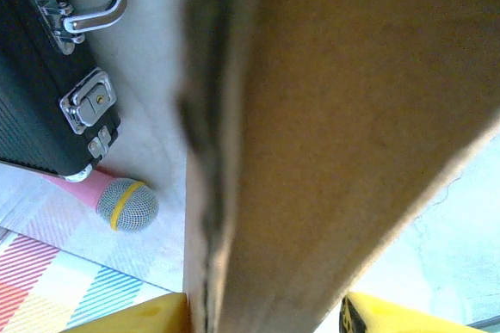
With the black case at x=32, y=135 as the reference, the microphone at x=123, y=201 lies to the right in the picture.
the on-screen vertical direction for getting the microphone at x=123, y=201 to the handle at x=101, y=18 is up
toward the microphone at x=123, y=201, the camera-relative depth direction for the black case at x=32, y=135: farther
